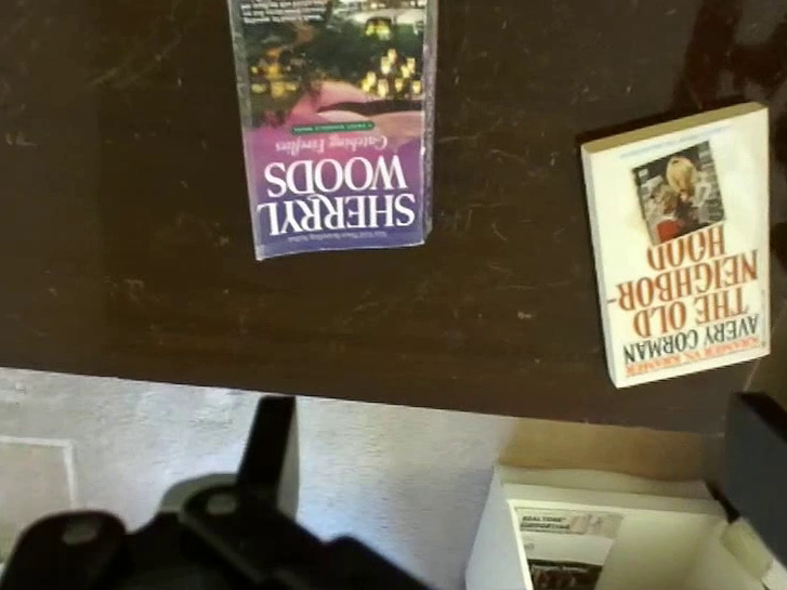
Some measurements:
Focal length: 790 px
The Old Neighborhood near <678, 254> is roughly 11.1 centimeters across.
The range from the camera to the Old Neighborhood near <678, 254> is 51.4 centimeters.
